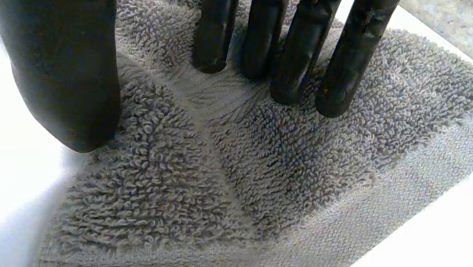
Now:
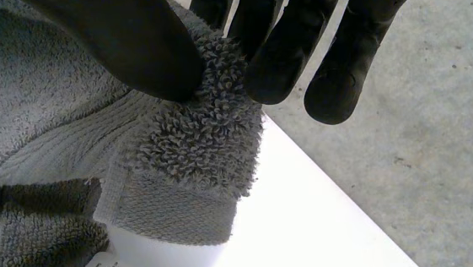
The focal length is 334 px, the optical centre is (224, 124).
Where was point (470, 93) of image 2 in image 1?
out of view
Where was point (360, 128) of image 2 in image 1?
out of view
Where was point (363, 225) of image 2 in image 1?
out of view
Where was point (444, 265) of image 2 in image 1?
out of view
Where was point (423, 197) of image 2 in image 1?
out of view
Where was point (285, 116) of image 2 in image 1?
[456, 29]
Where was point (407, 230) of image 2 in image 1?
out of view
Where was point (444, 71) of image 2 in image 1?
out of view
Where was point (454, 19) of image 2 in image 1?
out of view
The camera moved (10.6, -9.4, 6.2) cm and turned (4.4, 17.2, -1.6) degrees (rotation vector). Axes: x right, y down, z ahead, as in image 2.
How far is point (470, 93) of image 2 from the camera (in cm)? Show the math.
In image 1: out of view, so can't triangulate
Depth by eye ≈ 48.7 cm
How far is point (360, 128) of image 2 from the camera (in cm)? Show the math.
In image 1: out of view, so can't triangulate
Depth by eye ≈ 56.3 cm
